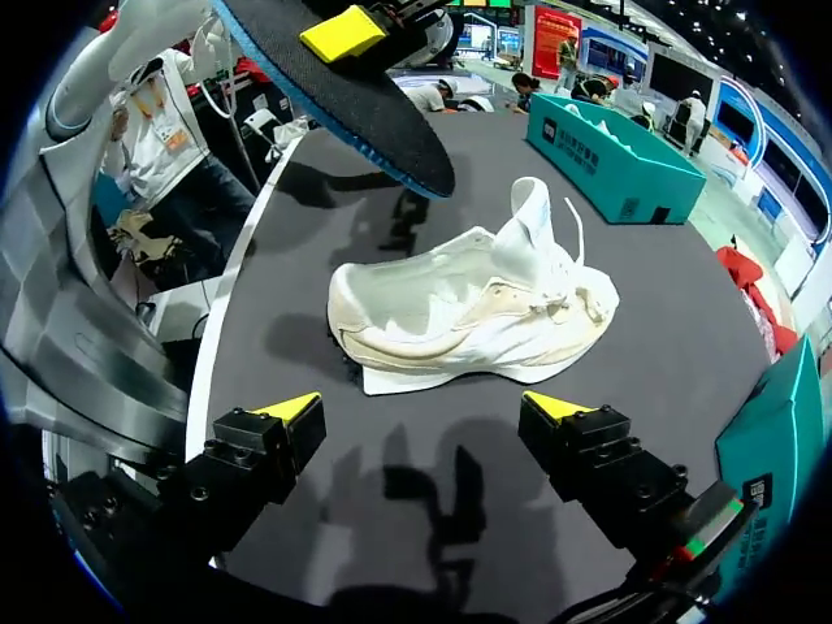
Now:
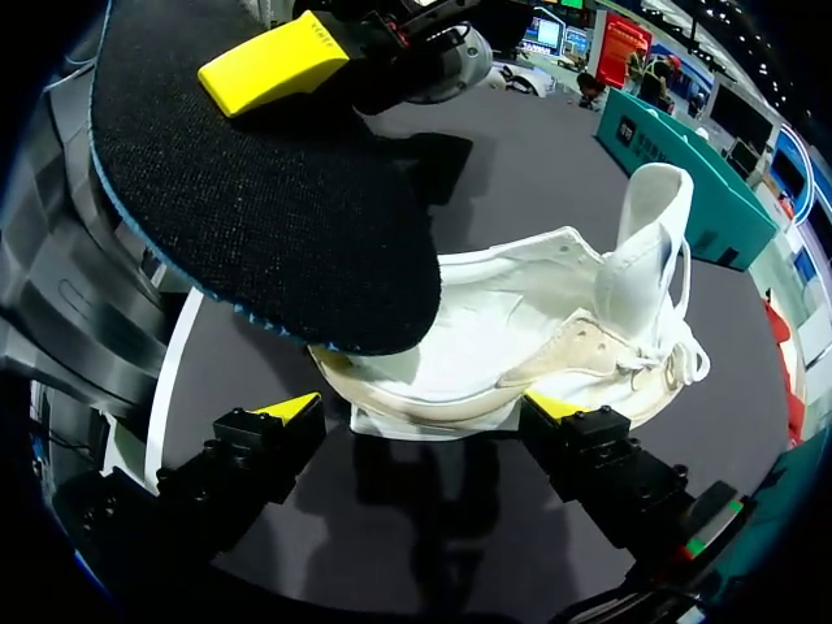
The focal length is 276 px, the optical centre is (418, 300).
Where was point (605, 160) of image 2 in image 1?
[535, 158]
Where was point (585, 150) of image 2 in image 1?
[517, 153]
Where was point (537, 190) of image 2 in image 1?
[475, 199]
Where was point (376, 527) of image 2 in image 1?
[397, 466]
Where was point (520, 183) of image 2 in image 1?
[461, 197]
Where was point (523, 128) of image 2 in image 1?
[460, 146]
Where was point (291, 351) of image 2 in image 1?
[308, 351]
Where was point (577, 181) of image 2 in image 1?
[509, 184]
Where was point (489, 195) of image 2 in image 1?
[436, 212]
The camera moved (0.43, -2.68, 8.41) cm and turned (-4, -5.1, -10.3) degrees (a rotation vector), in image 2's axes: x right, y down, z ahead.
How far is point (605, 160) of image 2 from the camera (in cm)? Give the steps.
In image 1: (535, 158)
Lens distortion: too large to triangulate
Depth by eye ≈ 39.0 cm
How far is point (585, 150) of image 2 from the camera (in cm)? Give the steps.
In image 1: (517, 153)
Lens distortion: too large to triangulate
Depth by eye ≈ 40.5 cm
